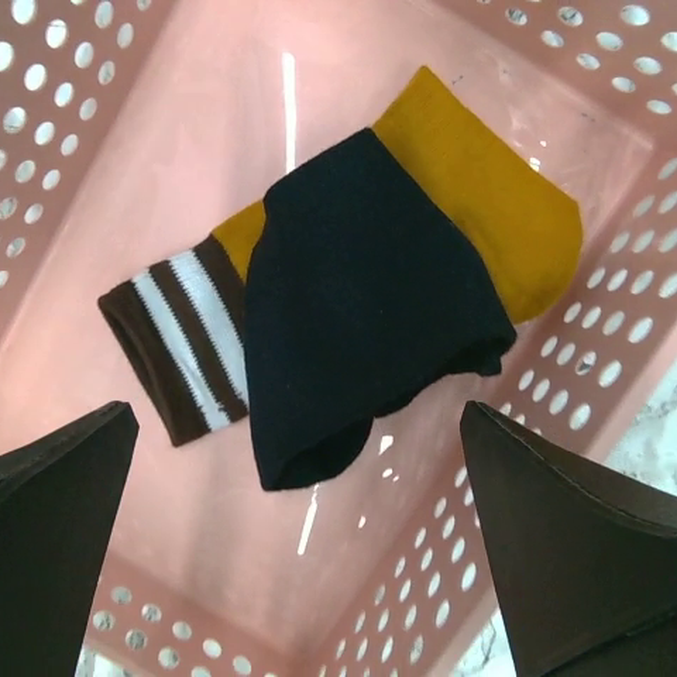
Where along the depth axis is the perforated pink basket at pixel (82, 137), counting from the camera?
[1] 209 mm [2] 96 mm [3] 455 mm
[1]

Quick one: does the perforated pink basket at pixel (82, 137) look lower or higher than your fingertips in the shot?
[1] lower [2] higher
[2]

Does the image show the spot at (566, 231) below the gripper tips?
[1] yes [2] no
[2]

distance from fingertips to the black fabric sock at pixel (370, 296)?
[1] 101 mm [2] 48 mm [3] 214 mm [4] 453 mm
[2]

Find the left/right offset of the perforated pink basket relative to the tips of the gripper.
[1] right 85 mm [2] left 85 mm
[2]

